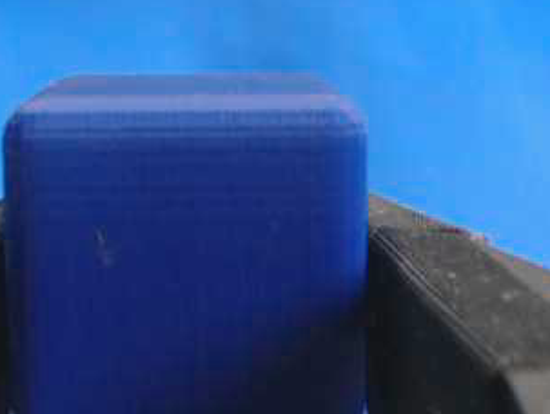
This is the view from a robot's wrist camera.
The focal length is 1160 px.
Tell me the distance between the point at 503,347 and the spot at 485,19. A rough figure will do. ~20 inches
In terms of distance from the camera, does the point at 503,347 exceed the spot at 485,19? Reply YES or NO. NO
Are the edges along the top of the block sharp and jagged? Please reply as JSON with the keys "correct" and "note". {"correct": false, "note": "The edges along the top of the block are smooth and bevelled or rounded, not sharp and jagged."}
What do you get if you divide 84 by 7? Dividing 84 by 7 gives 12.
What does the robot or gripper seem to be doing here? It seems to be gripping or handling an object, though the exact goal isn't clear from this one view.
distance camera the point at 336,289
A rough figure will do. ~5 inches
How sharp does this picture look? It's rather soft and slightly blurry, with little fine detail.
